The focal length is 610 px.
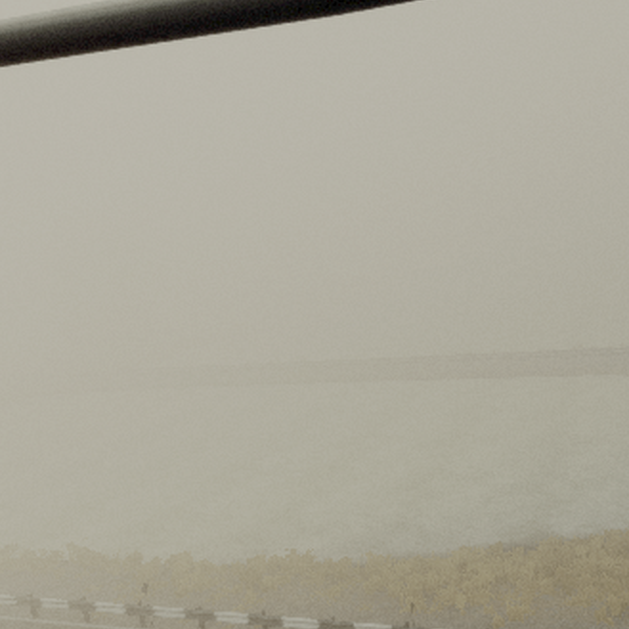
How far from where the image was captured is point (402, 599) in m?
16.9

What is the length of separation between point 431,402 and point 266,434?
10.9m

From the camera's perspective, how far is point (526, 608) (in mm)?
15543

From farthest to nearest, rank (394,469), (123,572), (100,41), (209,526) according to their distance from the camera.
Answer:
(394,469) > (209,526) > (123,572) > (100,41)

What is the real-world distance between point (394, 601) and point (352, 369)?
30835mm

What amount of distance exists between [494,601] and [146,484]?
20823 mm

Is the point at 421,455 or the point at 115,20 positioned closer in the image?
the point at 115,20

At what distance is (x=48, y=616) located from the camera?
19.9m

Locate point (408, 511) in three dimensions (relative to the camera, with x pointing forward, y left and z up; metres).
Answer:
(23.93, -3.88, -8.02)

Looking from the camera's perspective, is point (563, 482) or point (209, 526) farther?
point (209, 526)

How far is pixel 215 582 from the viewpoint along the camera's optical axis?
790 inches

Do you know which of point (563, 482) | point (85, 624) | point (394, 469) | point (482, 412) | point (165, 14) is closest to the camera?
point (165, 14)

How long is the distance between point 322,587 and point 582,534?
8946mm

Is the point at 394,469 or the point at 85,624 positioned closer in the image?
the point at 85,624

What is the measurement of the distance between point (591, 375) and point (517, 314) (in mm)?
32728

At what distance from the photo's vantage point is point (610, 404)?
32990mm
